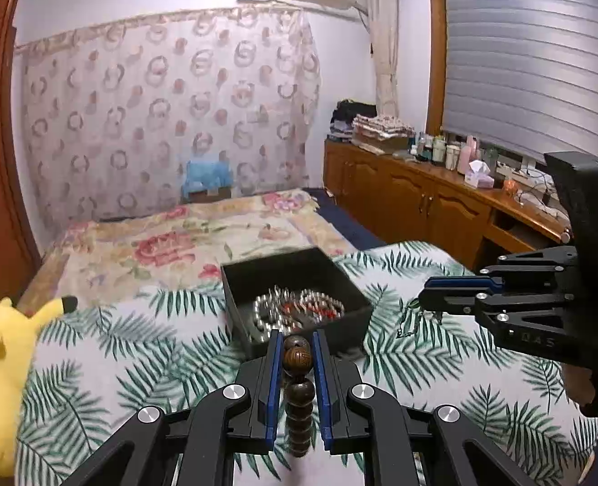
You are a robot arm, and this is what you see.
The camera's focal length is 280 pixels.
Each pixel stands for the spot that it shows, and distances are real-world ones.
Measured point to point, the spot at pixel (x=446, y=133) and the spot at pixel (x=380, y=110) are 0.5 m apart.
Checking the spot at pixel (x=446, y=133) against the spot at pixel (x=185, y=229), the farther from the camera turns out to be the spot at pixel (x=446, y=133).
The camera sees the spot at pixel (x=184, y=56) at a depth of 1.5 m.
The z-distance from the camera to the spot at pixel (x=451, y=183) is 1.2 m.
